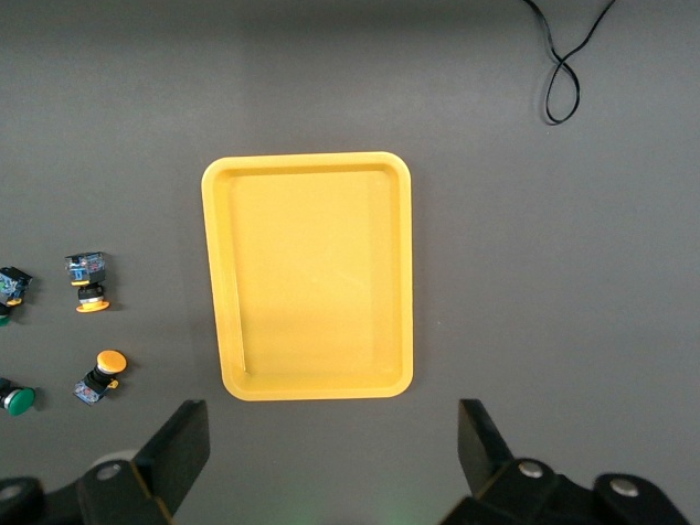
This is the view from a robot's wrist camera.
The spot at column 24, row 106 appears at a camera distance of 562 millimeters.
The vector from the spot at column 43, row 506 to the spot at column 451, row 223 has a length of 530 millimeters.
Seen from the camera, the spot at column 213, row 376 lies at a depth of 629 millimeters.
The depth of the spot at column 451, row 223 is 574 millimeters.
